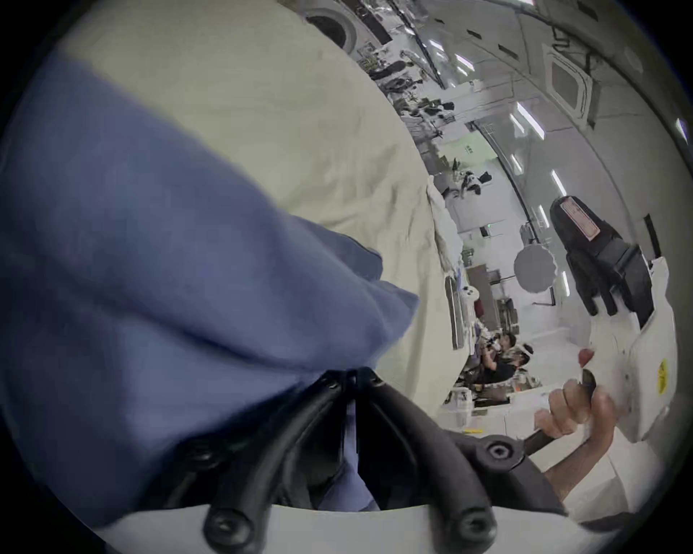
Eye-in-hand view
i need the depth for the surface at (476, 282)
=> Roughly 3037 mm.
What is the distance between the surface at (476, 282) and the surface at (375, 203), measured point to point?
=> Straight line: 3534 mm.
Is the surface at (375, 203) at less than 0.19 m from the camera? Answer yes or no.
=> no
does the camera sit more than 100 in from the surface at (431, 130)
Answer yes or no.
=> yes
